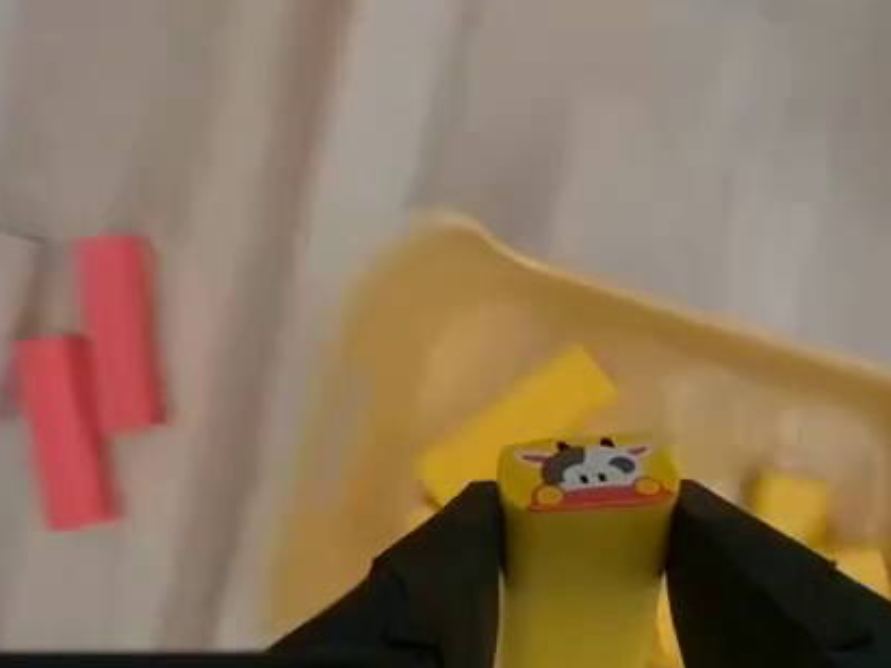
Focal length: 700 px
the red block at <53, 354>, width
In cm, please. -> 2.6 cm
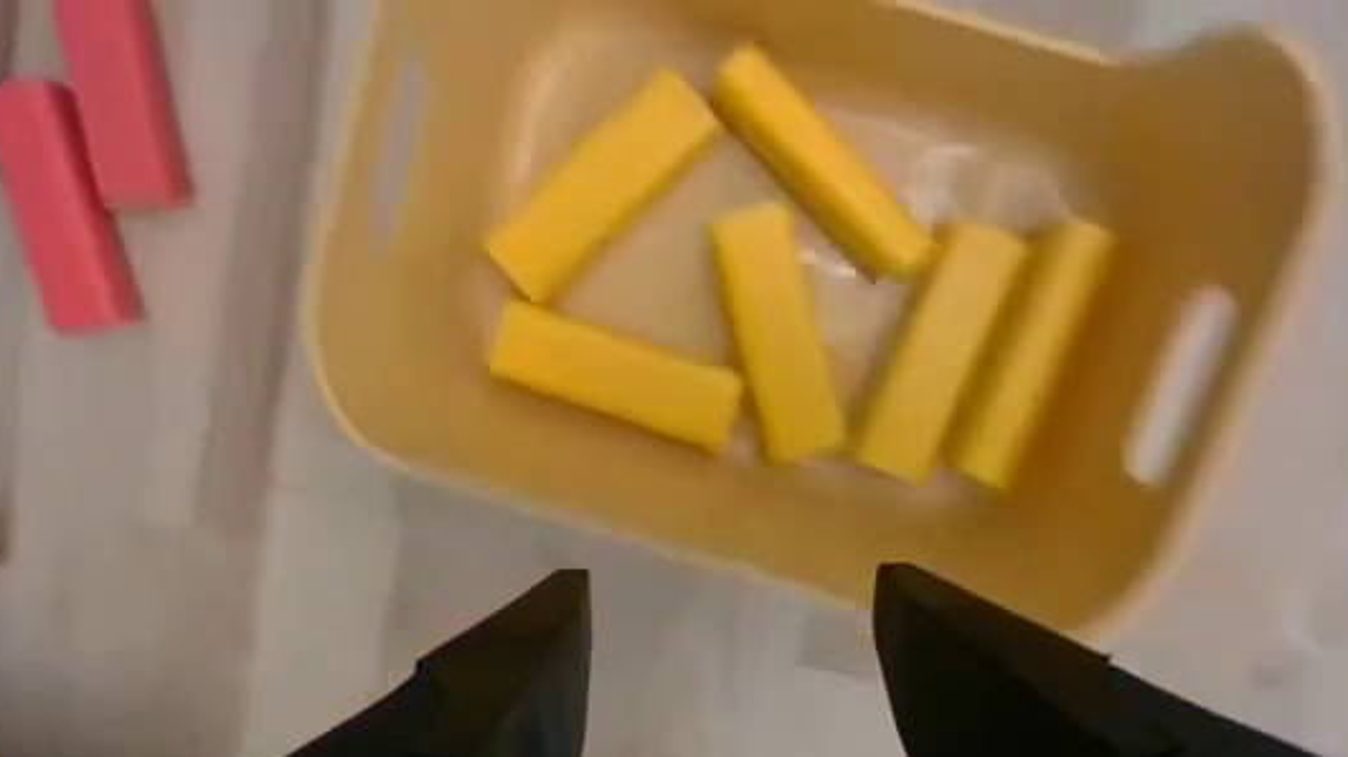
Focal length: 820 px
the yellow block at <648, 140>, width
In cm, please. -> 2.5 cm
